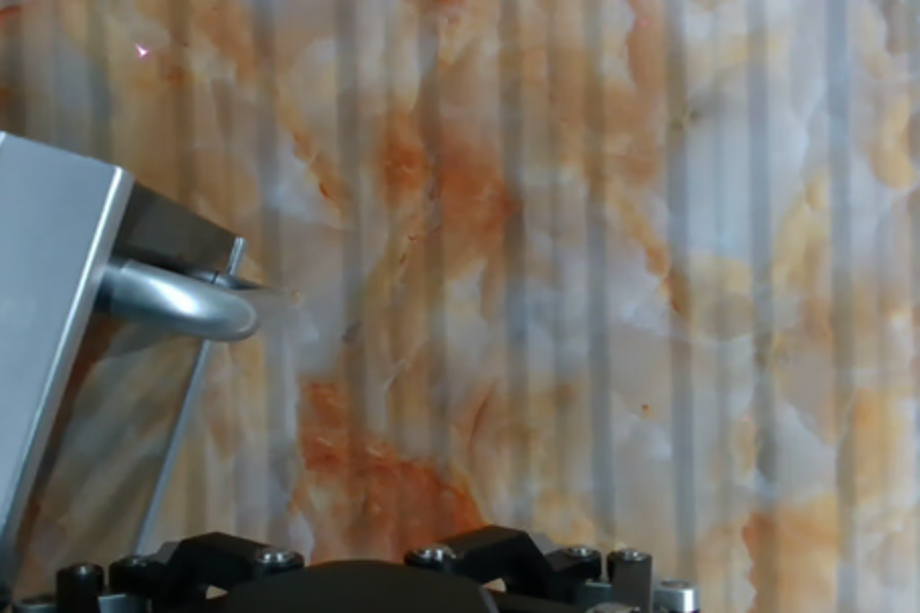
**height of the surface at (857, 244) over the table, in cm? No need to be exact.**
0 centimetres.

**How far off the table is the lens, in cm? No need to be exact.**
45 centimetres.

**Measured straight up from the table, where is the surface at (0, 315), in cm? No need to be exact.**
27 centimetres.

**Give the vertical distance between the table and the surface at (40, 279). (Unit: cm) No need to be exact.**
27 centimetres.

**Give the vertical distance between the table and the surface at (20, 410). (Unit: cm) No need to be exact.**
27 centimetres.

